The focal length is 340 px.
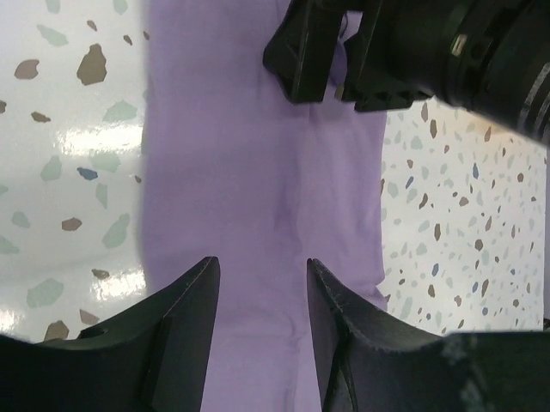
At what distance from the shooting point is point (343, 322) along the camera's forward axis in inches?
3.09

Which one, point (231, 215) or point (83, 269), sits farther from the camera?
point (231, 215)

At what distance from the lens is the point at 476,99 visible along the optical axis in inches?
5.60

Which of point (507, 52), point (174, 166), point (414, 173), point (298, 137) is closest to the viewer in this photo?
point (507, 52)

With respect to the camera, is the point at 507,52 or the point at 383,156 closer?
the point at 507,52

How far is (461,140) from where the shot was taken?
0.400 meters

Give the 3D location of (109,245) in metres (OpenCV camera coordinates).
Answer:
(-0.108, 0.024, 0.211)

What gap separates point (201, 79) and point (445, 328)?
0.405 m

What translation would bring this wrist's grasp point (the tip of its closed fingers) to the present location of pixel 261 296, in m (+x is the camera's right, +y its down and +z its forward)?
(-0.007, 0.047, 0.125)

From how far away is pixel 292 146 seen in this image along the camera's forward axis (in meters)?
0.274

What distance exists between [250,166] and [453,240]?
292mm

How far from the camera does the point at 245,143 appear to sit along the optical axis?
0.252 metres

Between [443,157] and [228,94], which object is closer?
[228,94]

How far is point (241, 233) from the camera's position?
0.846 feet

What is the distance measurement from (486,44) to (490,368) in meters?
0.142

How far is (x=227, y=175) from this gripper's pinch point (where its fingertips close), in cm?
11.4

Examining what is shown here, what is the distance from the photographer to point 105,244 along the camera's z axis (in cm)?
20.9

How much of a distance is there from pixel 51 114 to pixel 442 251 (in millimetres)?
402

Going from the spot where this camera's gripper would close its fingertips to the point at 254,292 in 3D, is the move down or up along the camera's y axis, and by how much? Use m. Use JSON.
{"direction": "down", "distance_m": 0.043}

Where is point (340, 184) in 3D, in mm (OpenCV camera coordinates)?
(55, -22, 305)

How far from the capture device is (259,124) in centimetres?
25.7

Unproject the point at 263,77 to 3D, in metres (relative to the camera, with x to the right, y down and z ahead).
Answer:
(-0.013, -0.100, 0.255)

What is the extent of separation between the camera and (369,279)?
33.7 cm

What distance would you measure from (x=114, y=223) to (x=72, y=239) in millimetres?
25

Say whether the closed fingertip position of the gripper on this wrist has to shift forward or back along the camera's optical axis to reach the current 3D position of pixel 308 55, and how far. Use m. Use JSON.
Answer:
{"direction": "forward", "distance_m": 0.030}

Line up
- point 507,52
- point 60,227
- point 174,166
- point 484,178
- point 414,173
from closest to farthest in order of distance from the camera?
point 507,52, point 60,227, point 174,166, point 414,173, point 484,178

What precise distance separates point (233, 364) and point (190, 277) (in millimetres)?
182
